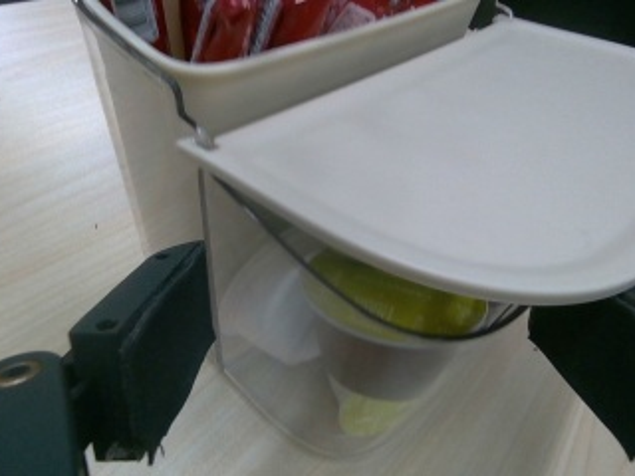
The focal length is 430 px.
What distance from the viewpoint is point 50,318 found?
0.635 ft

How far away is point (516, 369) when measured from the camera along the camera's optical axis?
213 mm

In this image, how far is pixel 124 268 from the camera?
216 millimetres

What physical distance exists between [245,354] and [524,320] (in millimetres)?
156

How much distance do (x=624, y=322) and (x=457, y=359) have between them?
0.153 meters

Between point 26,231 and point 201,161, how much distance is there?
0.601ft

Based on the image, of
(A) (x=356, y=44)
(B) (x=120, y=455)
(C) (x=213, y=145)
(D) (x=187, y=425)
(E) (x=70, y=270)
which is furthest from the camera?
(E) (x=70, y=270)

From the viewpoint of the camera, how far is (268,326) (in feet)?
0.488

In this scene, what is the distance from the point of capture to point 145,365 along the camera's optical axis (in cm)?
6.9

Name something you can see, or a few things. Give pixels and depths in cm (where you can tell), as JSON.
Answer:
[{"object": "yellow-green capsule", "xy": [393, 298], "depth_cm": 11.1}, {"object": "lid", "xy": [503, 149]}]

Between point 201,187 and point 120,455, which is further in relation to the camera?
point 201,187

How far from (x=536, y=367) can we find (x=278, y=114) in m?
0.191

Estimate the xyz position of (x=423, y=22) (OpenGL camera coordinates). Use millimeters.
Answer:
(34, 69, -137)

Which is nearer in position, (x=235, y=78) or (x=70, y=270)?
(x=235, y=78)

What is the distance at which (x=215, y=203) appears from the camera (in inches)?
4.22

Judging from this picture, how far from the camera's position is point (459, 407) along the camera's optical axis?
0.195 metres

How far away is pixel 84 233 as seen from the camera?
0.226m

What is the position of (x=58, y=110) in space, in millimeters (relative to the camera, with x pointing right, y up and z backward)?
(-172, 85, -288)
